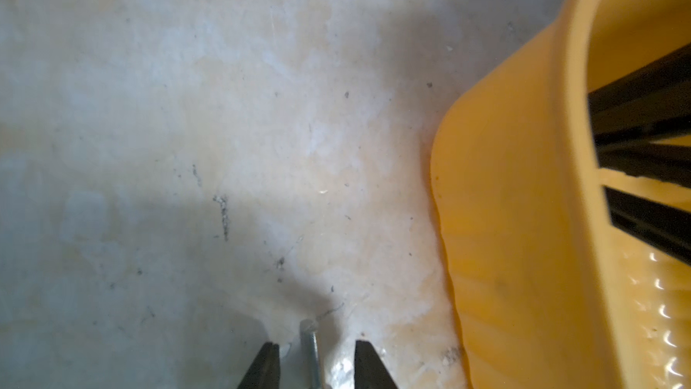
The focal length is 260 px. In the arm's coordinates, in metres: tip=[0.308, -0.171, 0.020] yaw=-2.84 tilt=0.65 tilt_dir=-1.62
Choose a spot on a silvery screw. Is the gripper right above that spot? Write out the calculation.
Silvery screw: at (314, 361)
Spot straight below the gripper: (320, 345)
Error right in the image ~ -0.003 m
Error up in the image ~ -0.005 m
Image right, in the arm's axes = (cos(yaw), sin(yaw)) = (cos(-2.84), sin(-2.84)) = (-0.955, -0.297)
Image up, in the arm's axes = (-sin(yaw), cos(yaw)) = (0.297, -0.955)
Move = error right * image right + error up * image up = -0.003 * (-0.955, -0.297) + (-0.005) * (0.297, -0.955) = (0.001, 0.006) m
New position = tip + move = (0.308, -0.171) + (0.001, 0.006) = (0.309, -0.165) m
Length of the move = sqrt(0.001**2 + 0.006**2) = 0.006 m
Lined up (within 0.02 m)? 0.006 < 0.02, so yes
